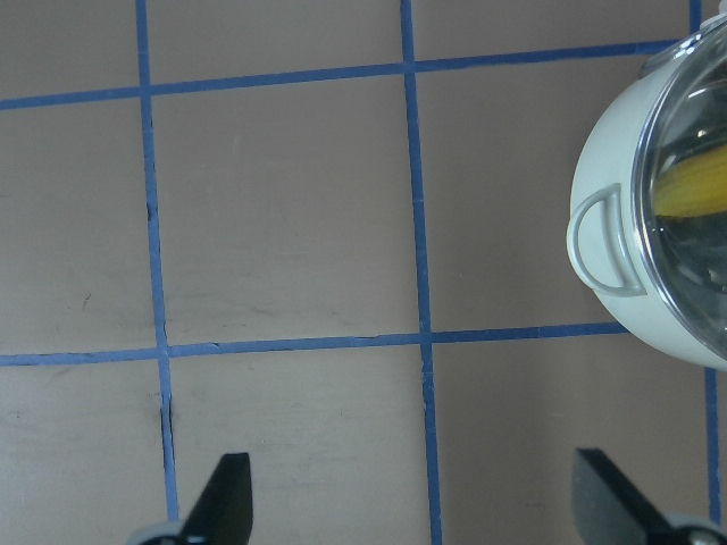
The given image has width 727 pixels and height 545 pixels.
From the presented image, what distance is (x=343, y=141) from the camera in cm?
46.3

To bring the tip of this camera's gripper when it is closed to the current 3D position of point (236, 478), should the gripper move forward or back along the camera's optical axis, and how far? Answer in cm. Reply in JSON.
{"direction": "back", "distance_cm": 2.9}

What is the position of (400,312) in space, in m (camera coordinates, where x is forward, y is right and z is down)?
(0.464, 0.028, 0.037)

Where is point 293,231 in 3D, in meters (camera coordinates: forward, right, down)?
(0.468, -0.067, -0.036)

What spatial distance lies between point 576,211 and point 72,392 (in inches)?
18.11

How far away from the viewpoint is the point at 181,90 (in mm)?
472

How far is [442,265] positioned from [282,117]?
19.3 cm

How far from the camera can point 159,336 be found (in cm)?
47.9

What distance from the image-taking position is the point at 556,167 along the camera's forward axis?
17.79 inches

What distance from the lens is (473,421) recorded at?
0.461m

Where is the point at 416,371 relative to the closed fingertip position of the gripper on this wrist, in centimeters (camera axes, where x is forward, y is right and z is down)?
(30.3, 3.0, 3.0)

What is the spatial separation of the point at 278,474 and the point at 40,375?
241 millimetres

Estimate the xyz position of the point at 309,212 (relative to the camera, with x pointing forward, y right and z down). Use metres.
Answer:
(0.467, -0.052, -0.052)

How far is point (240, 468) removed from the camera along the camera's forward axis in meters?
0.135

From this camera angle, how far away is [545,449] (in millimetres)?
457

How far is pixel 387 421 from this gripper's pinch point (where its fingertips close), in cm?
31.5

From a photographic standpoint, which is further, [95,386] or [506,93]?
[95,386]

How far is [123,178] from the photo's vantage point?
1.568 ft

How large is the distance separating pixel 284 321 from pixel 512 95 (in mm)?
281

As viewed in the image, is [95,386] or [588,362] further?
[95,386]

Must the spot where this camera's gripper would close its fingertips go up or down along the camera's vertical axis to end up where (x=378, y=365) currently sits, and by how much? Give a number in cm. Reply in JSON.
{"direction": "down", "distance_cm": 2.5}

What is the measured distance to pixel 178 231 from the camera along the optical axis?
476 millimetres

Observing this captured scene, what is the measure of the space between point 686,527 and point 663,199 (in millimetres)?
317
